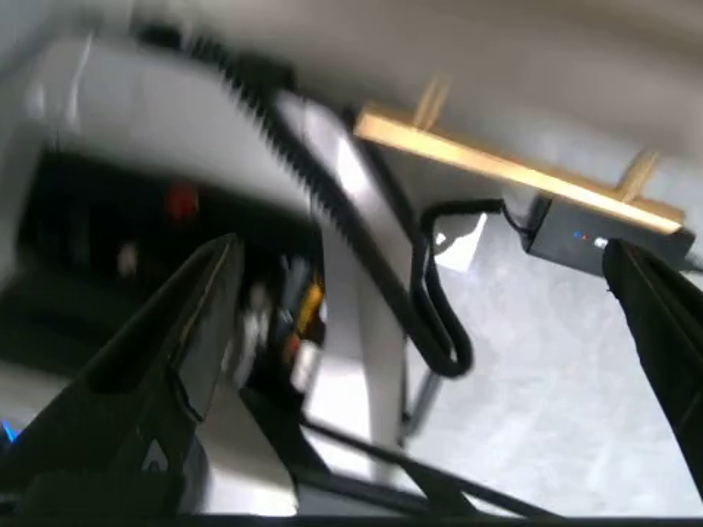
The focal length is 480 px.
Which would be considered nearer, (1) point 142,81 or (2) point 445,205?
(1) point 142,81

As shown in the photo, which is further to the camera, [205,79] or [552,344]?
[552,344]

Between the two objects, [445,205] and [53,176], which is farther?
[445,205]

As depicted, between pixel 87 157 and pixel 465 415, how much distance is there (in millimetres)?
729

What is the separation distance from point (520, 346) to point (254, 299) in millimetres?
466

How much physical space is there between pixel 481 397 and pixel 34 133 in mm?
753

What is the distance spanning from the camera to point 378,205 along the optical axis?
45.1 centimetres

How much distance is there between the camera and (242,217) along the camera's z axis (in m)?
0.481

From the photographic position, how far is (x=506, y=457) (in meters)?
0.915

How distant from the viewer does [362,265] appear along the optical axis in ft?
1.553

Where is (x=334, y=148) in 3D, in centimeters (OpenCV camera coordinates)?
(-1.4, -10.2, 42.6)

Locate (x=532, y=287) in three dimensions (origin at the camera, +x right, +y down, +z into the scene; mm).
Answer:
(286, 38, 733)

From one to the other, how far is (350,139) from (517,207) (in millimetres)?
348

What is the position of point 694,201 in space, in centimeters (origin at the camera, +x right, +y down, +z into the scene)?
(47.6, -8.7, 61.8)

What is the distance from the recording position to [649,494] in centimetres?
89.4

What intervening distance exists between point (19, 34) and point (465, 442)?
97.5 cm

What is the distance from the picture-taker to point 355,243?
458 mm

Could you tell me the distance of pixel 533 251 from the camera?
2.182 feet

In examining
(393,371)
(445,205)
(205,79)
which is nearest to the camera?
(205,79)

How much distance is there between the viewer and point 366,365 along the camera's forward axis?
1.718ft

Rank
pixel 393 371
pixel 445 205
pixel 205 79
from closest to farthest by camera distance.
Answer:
1. pixel 205 79
2. pixel 393 371
3. pixel 445 205

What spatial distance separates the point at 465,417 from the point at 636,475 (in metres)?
0.359

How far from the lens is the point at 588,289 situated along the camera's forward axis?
718 millimetres
